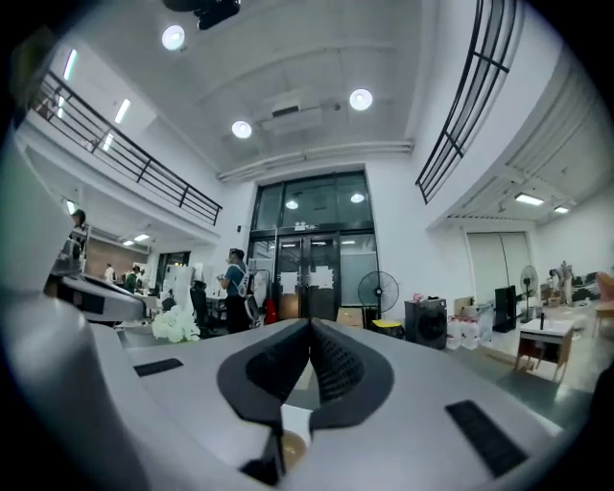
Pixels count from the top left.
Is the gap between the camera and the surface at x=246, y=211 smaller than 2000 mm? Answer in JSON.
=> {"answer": false}
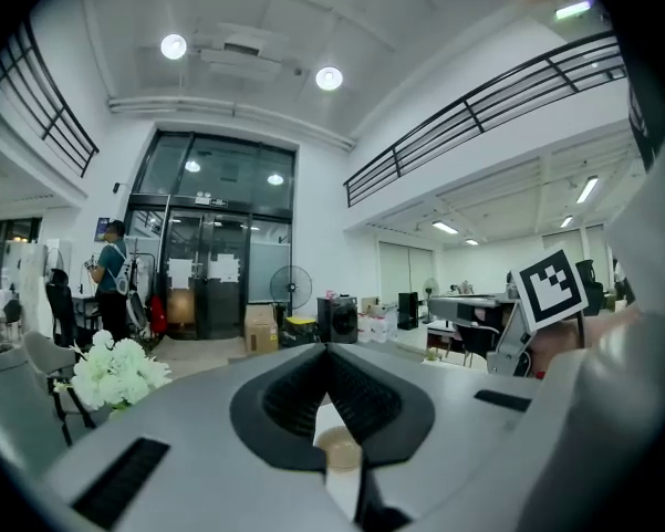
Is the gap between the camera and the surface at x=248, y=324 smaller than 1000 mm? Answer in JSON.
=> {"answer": false}
